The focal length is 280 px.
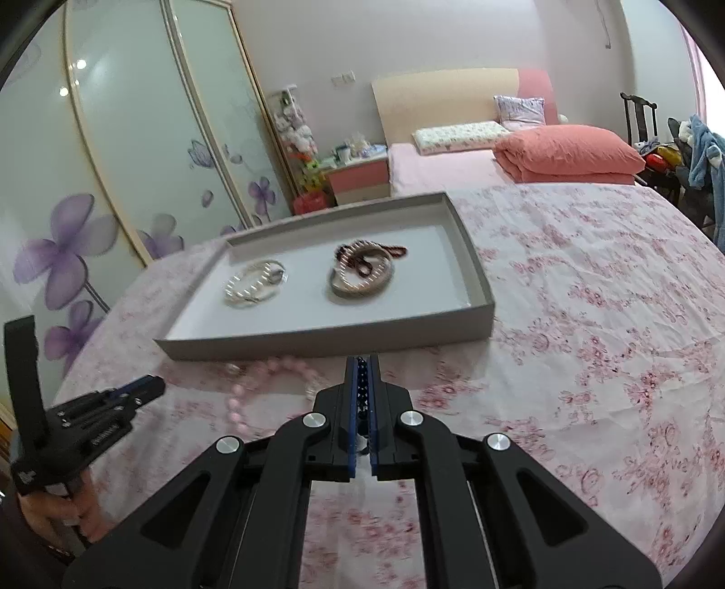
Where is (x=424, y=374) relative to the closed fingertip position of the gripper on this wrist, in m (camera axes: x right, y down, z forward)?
(0.041, 0.018, 0.052)

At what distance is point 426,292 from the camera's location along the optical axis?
9.49 inches

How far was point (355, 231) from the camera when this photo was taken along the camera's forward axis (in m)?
0.354

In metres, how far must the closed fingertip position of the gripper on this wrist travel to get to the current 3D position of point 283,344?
0.098

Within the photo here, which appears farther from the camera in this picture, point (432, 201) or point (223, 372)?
point (432, 201)

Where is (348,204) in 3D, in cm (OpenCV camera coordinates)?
(-10.3, -67.8, 203.8)

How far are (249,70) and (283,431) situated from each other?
8.298 feet

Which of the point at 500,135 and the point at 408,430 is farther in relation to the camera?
the point at 500,135

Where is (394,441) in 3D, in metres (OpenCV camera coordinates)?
(0.009, 0.042, 0.072)

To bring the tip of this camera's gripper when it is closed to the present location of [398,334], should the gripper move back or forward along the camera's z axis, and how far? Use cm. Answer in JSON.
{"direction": "forward", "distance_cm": 5.8}

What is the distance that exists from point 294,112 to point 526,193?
1.983 m

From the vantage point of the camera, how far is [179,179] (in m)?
1.075

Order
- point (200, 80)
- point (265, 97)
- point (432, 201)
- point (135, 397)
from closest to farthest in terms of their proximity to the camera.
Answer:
1. point (135, 397)
2. point (432, 201)
3. point (200, 80)
4. point (265, 97)

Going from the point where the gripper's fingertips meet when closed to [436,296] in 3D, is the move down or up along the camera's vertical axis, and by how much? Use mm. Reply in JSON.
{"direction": "up", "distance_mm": 34}

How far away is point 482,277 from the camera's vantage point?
19.3cm

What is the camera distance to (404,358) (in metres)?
0.195

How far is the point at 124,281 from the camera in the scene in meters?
0.742

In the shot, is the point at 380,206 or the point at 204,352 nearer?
the point at 204,352

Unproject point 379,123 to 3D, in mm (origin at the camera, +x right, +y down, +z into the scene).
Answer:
(139, -1345, 1912)

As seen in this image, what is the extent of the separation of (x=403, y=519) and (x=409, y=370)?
0.102 meters

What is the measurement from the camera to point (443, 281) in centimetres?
24.5

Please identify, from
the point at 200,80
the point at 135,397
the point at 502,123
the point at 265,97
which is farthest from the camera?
the point at 265,97

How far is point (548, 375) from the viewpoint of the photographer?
5.87 inches

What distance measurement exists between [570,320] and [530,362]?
0.056 m

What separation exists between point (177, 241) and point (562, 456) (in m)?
1.406

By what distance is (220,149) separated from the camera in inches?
52.61

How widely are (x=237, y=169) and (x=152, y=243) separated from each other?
846mm
